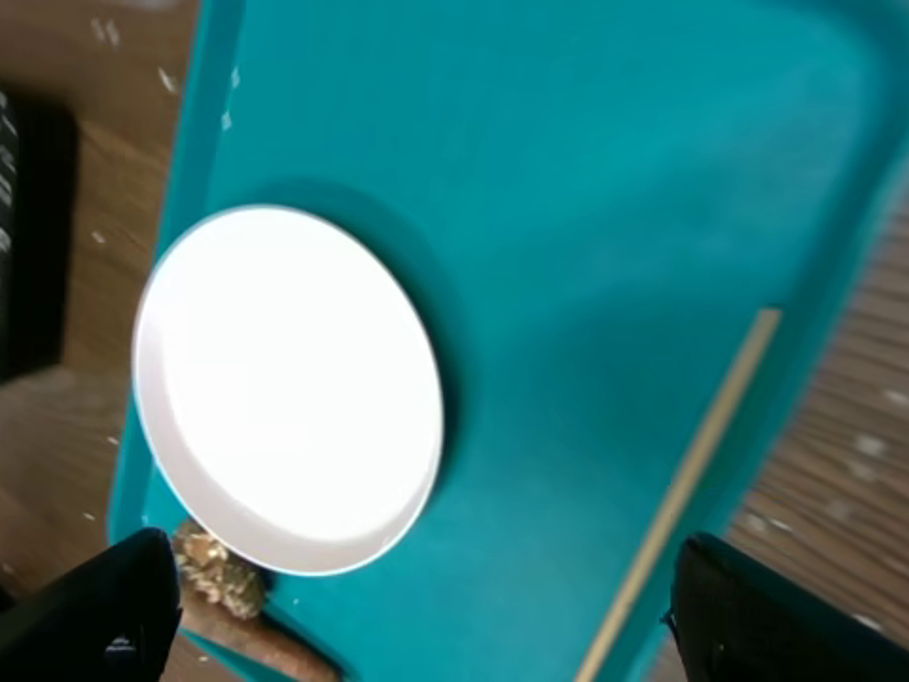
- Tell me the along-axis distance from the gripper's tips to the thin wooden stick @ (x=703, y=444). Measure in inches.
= 5.6
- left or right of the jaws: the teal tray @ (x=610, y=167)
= right
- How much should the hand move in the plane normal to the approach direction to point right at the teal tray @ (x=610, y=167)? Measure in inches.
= 3.0 right, 1.2 up
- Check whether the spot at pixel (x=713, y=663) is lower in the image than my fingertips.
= yes
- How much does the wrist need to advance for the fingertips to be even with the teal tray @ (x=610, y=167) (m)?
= 0.190
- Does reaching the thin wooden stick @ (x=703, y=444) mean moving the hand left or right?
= right
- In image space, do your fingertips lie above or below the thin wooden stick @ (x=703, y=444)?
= below
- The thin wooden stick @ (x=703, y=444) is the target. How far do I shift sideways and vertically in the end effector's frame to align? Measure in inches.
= 4.6 right, 2.9 down
